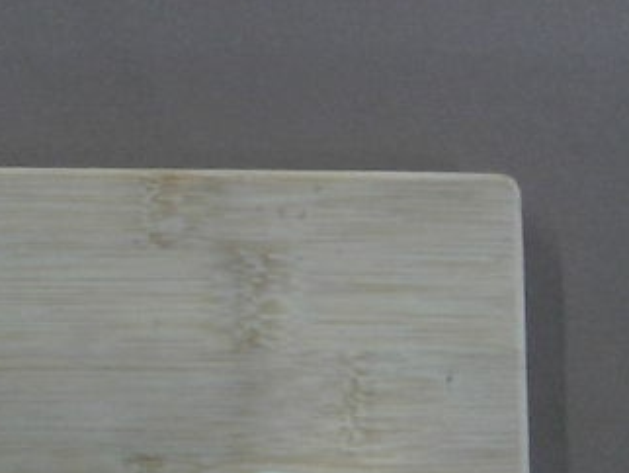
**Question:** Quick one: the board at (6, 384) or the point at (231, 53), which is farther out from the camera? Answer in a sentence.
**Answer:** The point at (231, 53), it's more distant.

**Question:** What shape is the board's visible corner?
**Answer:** a rounded right angle

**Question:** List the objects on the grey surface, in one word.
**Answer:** board

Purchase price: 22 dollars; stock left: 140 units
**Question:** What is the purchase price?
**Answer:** 22 dollars

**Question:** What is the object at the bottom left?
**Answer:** a light wooden board

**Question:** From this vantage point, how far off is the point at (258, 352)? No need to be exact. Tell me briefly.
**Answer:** Estimated at 168 mm.

